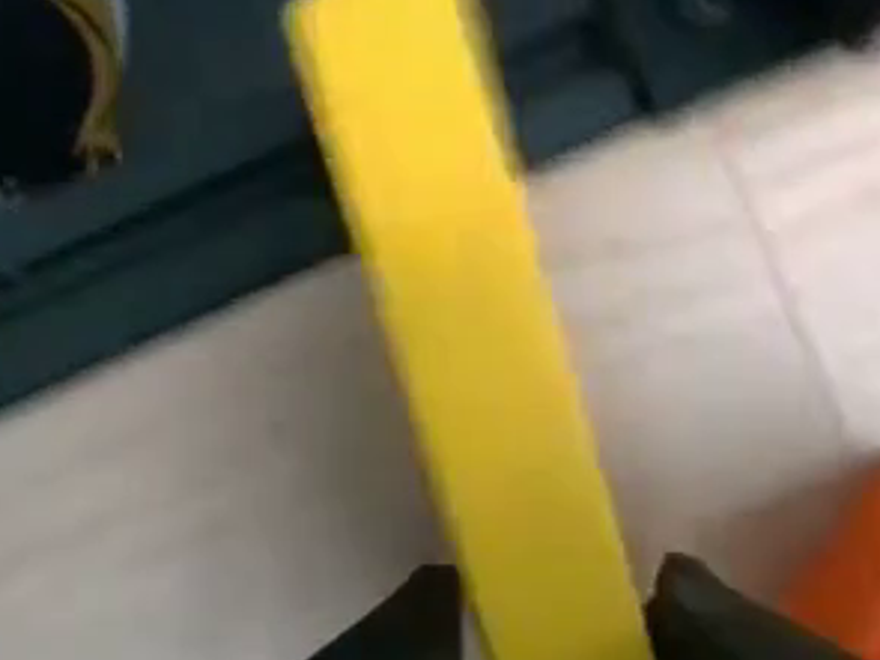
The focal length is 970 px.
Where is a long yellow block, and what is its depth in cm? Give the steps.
Location: (457, 344)
Edges: (408, 396), (563, 354)
Apparent size = sqrt((563 - 408)^2 + (396 - 354)^2) = 161 px
Actual size: about 1.4 cm
Depth = focal length * actual size / apparent size = 970 * 1.4 / 161 = 8.4 cm
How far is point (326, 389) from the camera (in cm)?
10.5
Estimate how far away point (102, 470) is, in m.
0.10
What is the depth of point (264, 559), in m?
0.11
